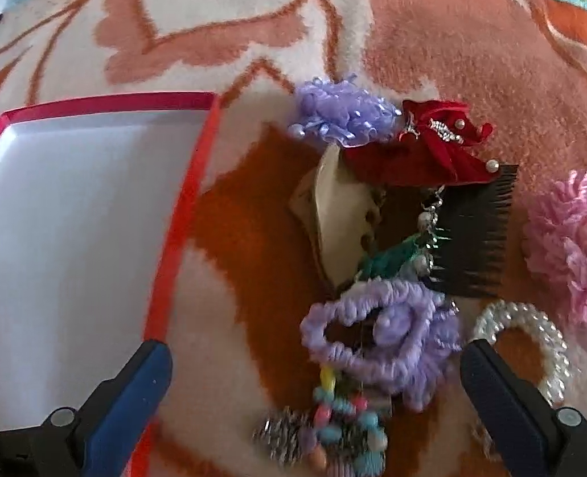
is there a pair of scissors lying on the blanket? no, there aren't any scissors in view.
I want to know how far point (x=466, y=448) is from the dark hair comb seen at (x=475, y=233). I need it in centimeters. 10.6 cm
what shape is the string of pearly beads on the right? a curved loop
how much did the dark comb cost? i can't tell its price from a photo.
